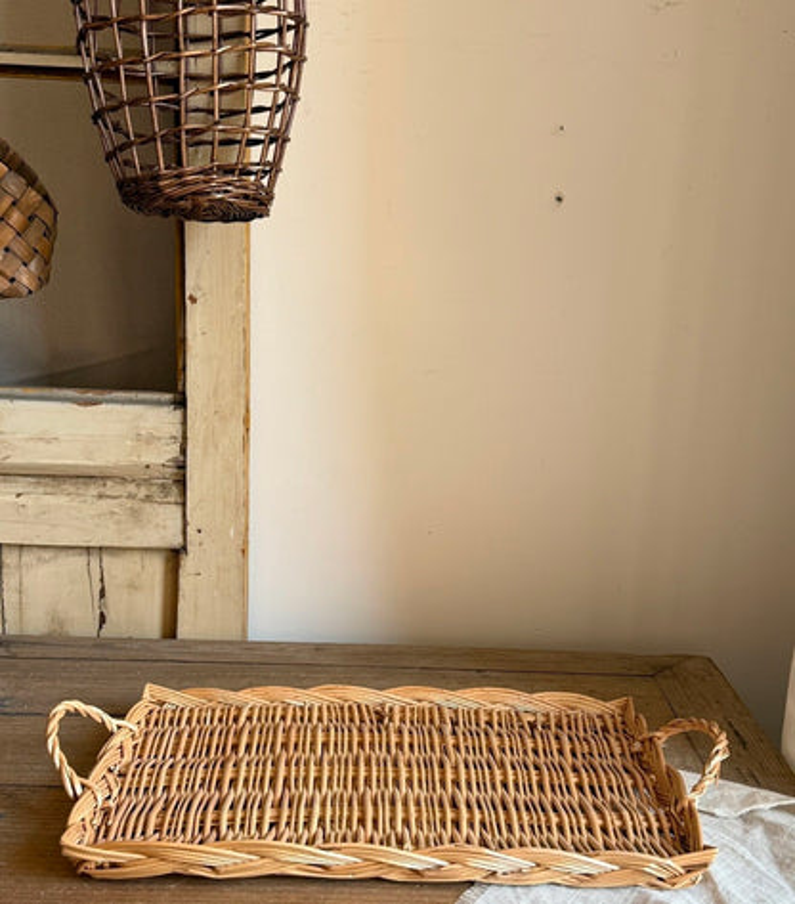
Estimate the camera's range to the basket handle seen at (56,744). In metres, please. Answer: 1.11 m
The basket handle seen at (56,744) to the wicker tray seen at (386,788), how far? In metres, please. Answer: 0.24 m
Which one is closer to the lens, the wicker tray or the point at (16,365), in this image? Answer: the wicker tray
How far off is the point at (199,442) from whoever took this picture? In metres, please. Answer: 1.42 m
